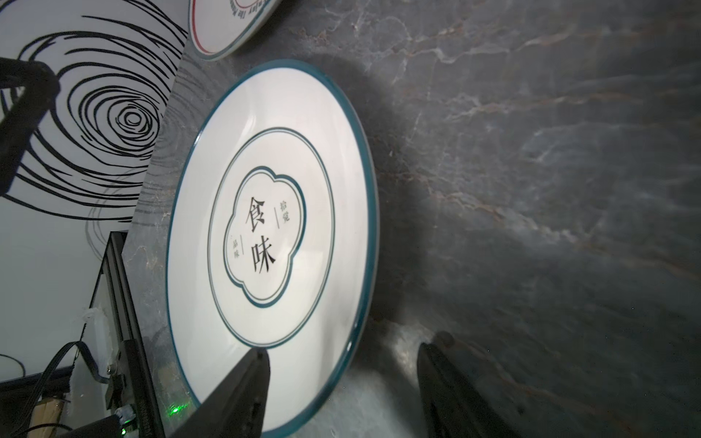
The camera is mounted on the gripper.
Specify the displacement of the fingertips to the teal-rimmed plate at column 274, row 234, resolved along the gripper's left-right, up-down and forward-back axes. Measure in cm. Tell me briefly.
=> Should be 4 centimeters left, 1 centimeter up and 7 centimeters forward.
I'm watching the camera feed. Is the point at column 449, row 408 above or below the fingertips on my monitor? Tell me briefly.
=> The point at column 449, row 408 appears below the fingertips in the picture.
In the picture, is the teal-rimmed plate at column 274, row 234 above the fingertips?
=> Yes.
